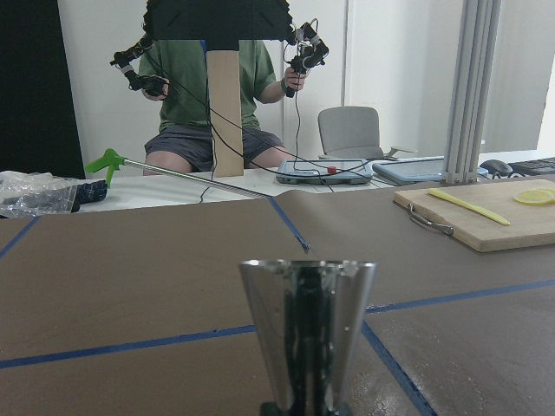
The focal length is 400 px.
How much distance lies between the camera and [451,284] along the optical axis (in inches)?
17.62

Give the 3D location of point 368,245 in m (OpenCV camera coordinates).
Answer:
(0.123, 0.048, 0.550)

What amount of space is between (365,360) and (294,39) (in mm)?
1185

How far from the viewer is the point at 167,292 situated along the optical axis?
17.40 inches

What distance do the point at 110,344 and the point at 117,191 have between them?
0.911m

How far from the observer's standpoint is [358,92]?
2.748 metres

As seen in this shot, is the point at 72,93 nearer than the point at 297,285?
No

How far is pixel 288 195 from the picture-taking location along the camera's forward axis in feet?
2.517

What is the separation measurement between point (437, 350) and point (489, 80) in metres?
0.585

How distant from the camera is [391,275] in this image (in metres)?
0.469

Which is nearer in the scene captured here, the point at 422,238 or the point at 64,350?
the point at 64,350

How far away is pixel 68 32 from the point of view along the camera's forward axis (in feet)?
7.183

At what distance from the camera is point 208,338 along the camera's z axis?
14.34 inches

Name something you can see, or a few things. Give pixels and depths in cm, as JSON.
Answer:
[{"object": "seated person", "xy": [186, 94], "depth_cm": 165.5}]

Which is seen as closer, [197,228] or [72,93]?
[197,228]

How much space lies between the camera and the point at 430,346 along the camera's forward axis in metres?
0.348

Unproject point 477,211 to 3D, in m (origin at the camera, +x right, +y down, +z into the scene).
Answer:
(0.303, 0.002, 0.614)

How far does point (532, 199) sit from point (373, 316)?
43.1 centimetres
